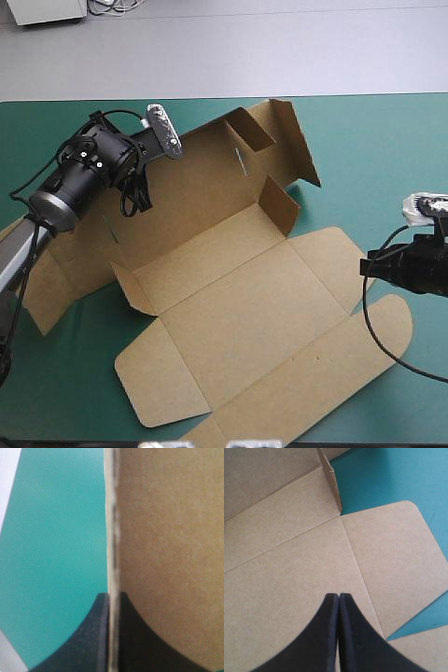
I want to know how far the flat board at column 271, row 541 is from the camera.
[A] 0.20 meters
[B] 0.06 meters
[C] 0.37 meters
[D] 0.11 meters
C
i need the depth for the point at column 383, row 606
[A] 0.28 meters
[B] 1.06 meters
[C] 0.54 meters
A
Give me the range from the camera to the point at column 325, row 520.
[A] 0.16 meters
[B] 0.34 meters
B
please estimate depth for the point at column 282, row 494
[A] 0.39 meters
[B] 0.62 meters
A
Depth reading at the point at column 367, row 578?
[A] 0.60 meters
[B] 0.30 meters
B
